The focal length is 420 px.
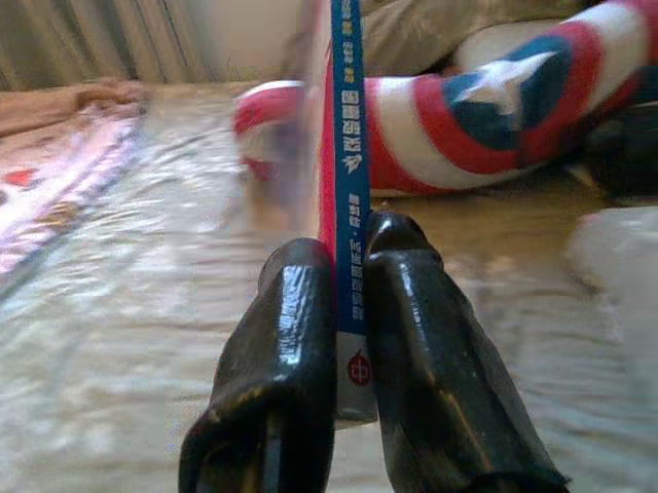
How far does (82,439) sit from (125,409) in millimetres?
47

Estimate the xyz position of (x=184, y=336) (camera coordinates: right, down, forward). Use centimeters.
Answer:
(-18.9, 12.5, 55.3)

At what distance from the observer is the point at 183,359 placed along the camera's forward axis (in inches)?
20.48

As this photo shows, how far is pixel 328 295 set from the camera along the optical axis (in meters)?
0.069

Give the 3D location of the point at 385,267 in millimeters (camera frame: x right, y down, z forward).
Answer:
(11, 4, 75)

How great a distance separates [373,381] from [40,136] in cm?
126.9

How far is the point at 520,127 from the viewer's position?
0.669m

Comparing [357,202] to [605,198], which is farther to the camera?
[605,198]

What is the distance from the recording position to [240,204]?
80.8 cm

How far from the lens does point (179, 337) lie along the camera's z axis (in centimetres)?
55.2

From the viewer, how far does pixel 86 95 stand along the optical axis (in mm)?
1161

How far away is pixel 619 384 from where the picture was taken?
0.456 meters

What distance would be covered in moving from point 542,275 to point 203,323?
1.627 feet

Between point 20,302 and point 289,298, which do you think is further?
point 20,302

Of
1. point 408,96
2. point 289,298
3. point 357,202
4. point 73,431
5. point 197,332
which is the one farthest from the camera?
point 408,96

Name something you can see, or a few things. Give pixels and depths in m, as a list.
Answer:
- thin colourful book (342,174): 0.089 m

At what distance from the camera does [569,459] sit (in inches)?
15.63

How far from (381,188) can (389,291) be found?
0.680 meters
